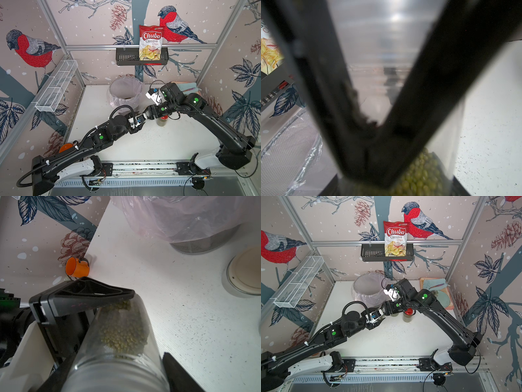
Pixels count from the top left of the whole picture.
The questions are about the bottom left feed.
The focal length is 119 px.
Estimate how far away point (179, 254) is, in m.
0.382
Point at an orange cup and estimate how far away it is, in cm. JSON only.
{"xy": [78, 269], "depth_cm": 55.6}
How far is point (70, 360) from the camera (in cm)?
8.5
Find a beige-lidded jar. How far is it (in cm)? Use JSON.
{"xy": [259, 270], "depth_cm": 20.1}
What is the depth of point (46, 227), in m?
0.538
